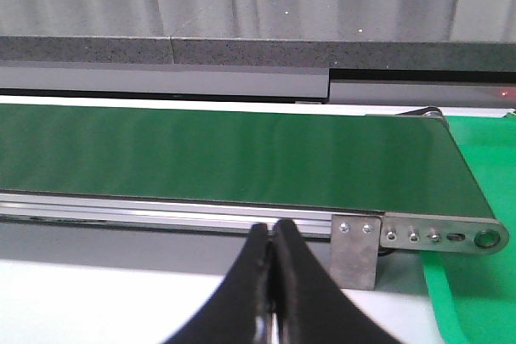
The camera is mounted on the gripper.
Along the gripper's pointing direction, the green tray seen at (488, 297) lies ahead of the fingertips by 15 cm.
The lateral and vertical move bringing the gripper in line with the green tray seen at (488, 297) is 15 cm right and 14 cm down.
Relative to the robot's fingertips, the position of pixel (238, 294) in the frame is lower.
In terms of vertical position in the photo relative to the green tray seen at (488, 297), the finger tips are further up.
